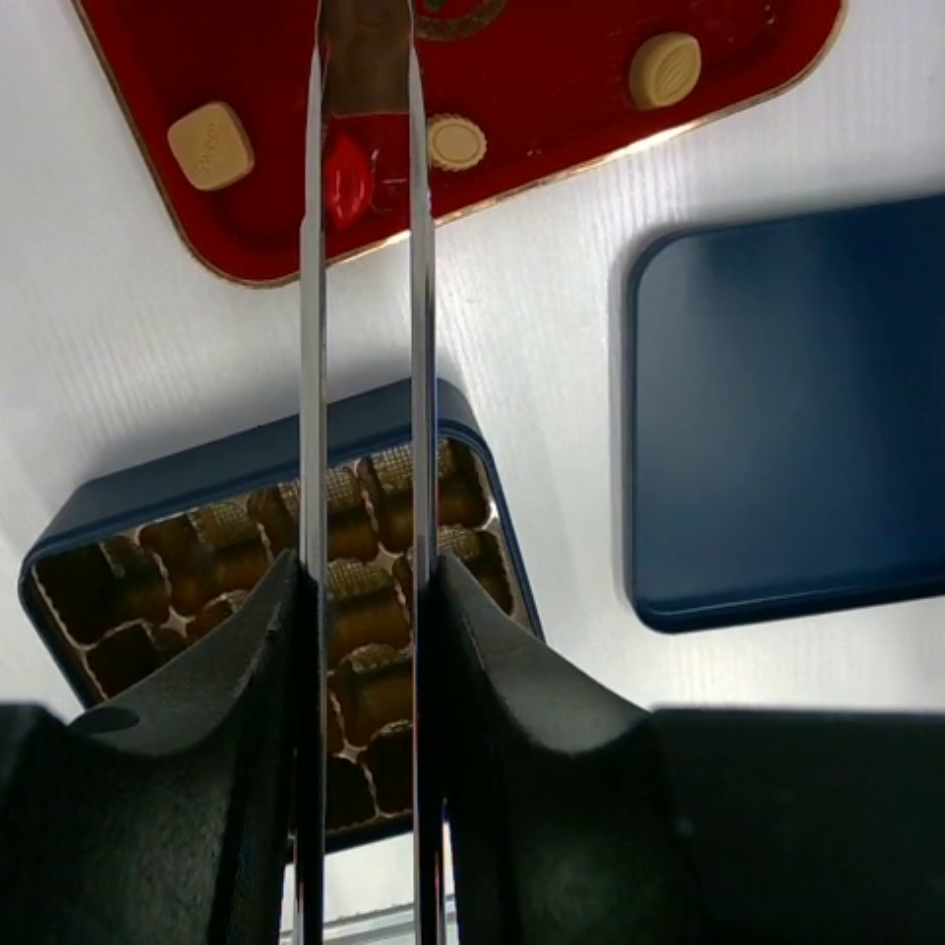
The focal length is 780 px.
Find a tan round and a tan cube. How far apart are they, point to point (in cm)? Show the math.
Tan round: at (666, 67), depth ≈ 26.0 cm
Tan cube: at (207, 138), depth ≈ 26.6 cm
Gap in the image plane ≈ 15.9 cm
Depth gap = 26.6 − 26.0 = 0.6 cm
Distance = √(gap in the image plane² + depth gap²) = √(15.9² + 0.6²) = 15.9 cm
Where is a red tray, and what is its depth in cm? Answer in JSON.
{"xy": [538, 77], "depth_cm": 27.3}
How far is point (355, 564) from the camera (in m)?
0.325
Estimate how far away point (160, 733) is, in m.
0.067
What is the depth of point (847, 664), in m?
0.391
